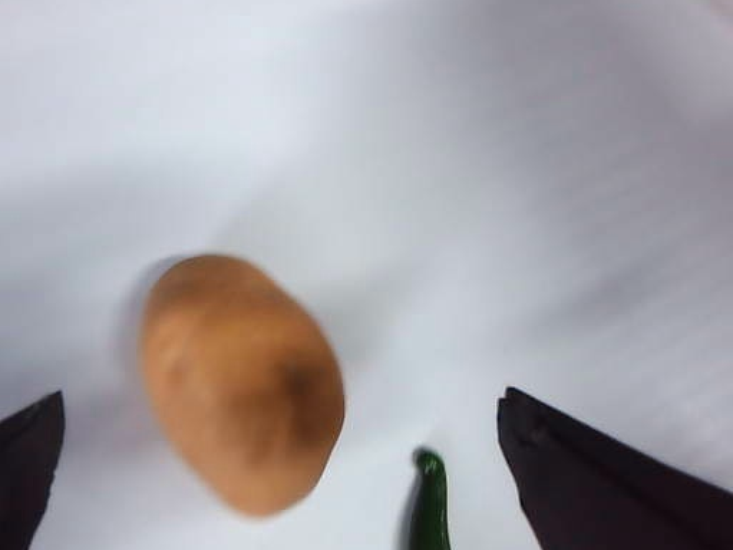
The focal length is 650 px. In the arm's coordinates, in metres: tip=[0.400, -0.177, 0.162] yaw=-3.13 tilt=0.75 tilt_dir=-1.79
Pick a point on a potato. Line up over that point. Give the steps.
Potato: pixel (243, 382)
Spot straight below the gripper: (236, 453)
Gap right in the image ≈ 0.000 m
Gap up in the image ≈ 0.020 m
Image right, in the arm's axes = (cos(yaw), sin(yaw)) = (cos(-3.13), sin(-3.13)) = (-1.000, -0.012)
Image up, in the arm's axes = (-sin(yaw), cos(yaw)) = (0.012, -1.000)
Move = gap right · image right + gap up · image up = 0.000 · (-1.000, -0.012) + 0.020 · (0.012, -1.000) = (0.000, -0.020) m
Target = tip + move = (0.400, -0.177) + (0.000, -0.020) = (0.400, -0.197) m
Length of the move = √(0.000² + (-0.020)²) = 0.02000 m
Lined up to begin with (within 0.02 m)? 0.02000 ≥ 0.02, so no
